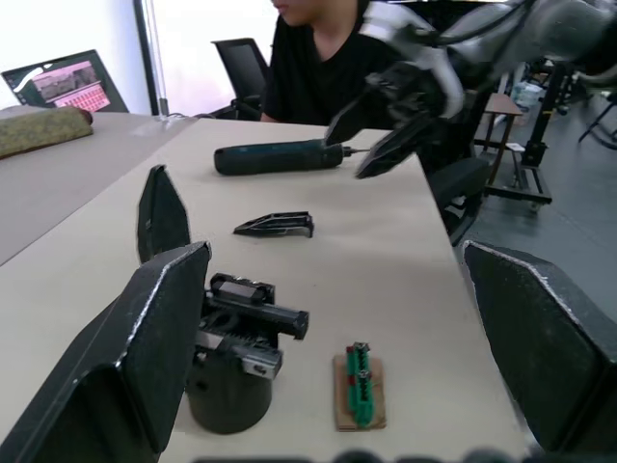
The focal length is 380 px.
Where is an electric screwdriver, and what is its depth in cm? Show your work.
Location: (249, 159)
Edge pixels: (285, 143), (288, 171)
Span in pixels = √((288 - 285)² + (171 - 143)²) = 28 px
True span ≈ 3.8 cm
Distance = focal length · true span / span in pixels = 380 · 3.8 / 28 = 51.6 cm
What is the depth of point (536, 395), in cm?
7.1
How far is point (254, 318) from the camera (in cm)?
19.6
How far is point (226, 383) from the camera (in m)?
0.18
